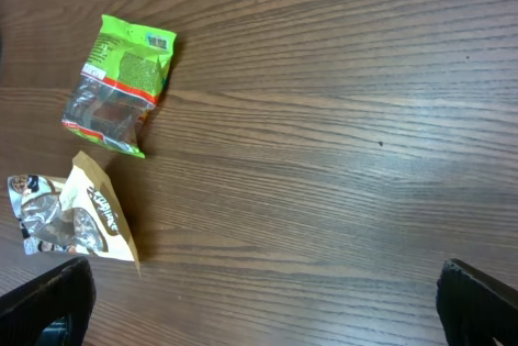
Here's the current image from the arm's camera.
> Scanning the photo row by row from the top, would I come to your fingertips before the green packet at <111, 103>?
no
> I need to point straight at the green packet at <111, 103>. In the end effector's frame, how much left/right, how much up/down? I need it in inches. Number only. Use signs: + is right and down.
-7.5, 2.4
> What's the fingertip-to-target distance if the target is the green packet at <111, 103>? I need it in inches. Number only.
15.7
